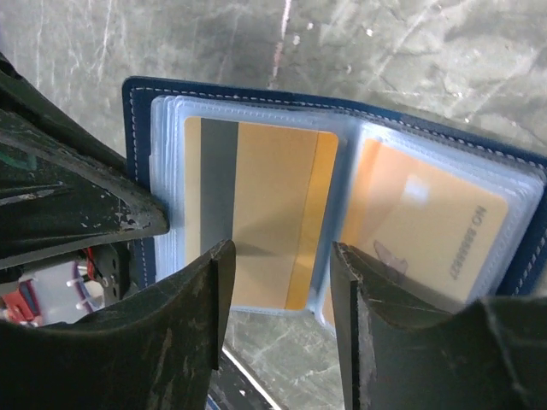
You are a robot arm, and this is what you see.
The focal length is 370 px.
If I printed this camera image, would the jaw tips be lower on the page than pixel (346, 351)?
no
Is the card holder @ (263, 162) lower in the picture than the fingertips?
no
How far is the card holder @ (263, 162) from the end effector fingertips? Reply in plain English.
approx 0.037 m
